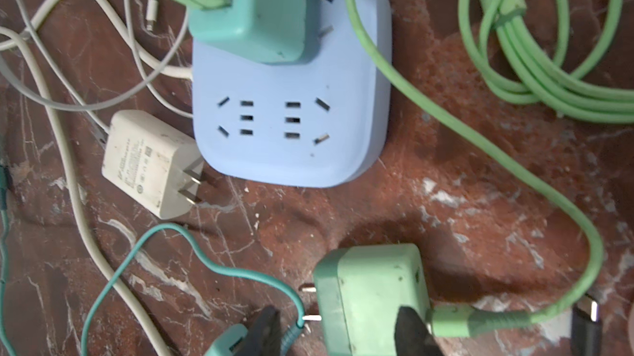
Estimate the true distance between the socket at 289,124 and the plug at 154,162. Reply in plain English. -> I get 9.9 cm.
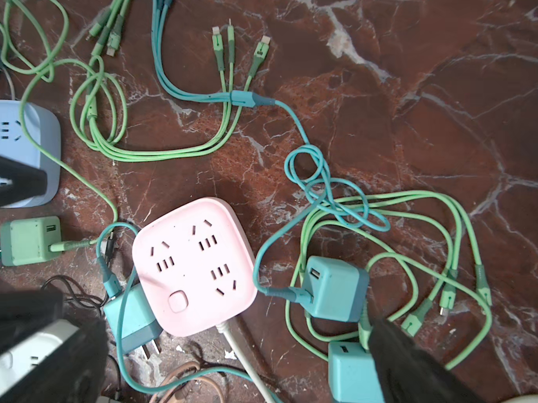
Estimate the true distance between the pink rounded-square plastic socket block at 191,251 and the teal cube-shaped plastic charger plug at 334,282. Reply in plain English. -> I get 11.9 cm.
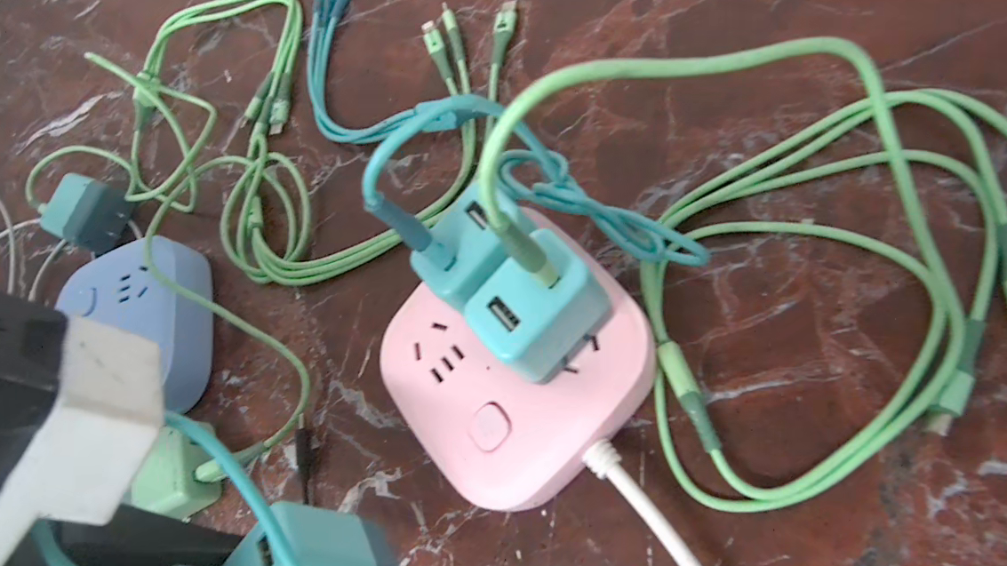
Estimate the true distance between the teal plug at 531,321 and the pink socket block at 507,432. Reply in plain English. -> I get 5.9 cm.
